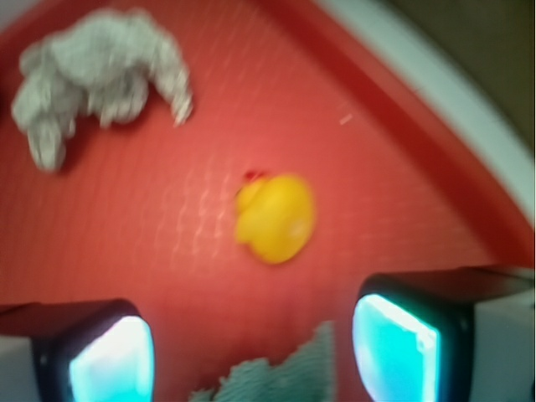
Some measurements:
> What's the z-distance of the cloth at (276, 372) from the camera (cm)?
~10.2 cm
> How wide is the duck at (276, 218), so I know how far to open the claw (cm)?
~3.0 cm
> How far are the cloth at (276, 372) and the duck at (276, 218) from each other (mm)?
~59 mm
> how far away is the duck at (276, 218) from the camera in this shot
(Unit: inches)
~3.7 in
